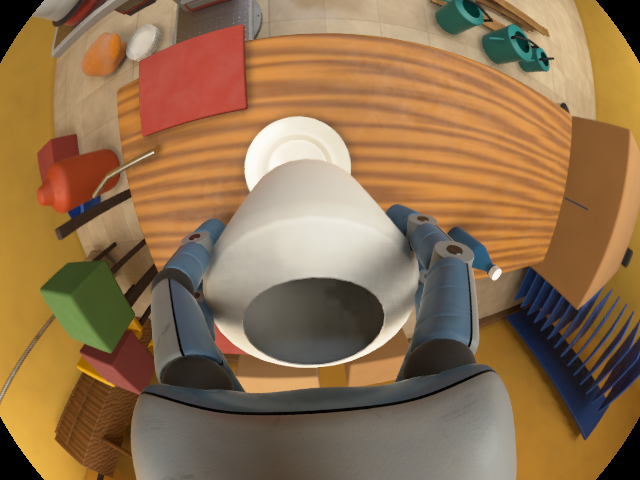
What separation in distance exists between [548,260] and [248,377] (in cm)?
160.7

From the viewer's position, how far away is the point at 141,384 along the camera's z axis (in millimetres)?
631

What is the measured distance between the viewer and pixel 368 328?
0.554 ft

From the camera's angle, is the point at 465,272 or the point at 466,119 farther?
the point at 466,119

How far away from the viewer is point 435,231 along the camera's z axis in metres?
0.092

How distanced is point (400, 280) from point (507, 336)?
293.6 cm

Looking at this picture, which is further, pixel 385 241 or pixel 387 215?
pixel 387 215

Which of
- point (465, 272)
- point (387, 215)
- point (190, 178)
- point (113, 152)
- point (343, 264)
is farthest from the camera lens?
point (113, 152)

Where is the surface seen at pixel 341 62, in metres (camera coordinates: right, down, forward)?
(0.045, -0.375, 0.359)

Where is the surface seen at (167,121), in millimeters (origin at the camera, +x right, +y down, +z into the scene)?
(-343, -267, 362)

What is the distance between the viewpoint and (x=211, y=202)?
0.481 metres

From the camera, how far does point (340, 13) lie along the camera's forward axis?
0.776 meters

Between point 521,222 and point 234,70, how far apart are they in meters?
0.984

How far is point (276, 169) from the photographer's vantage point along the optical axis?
0.186 meters

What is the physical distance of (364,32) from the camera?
0.841 meters

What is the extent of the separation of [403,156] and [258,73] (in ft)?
1.224

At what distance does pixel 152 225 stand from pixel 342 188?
606mm

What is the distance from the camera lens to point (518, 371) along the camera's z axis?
1.319 meters

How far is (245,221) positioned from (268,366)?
0.698 m

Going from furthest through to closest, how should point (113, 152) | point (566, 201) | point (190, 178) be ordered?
point (113, 152) → point (566, 201) → point (190, 178)

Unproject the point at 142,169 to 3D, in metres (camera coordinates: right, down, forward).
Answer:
(-0.459, -0.182, 0.419)

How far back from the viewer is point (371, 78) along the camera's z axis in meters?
0.377

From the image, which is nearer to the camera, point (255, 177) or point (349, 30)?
point (255, 177)
